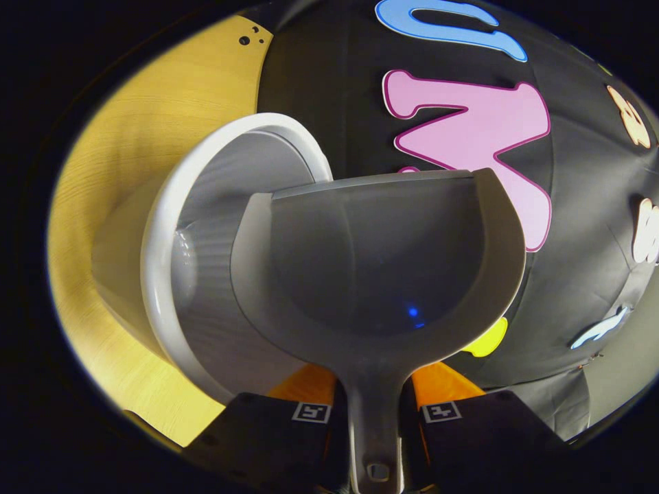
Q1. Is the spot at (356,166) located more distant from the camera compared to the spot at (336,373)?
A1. yes

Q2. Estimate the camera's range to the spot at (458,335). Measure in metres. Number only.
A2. 0.102

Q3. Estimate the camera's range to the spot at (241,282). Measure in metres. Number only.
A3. 0.145

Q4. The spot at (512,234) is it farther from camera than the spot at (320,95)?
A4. no

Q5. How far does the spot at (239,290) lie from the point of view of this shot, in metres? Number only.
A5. 0.138

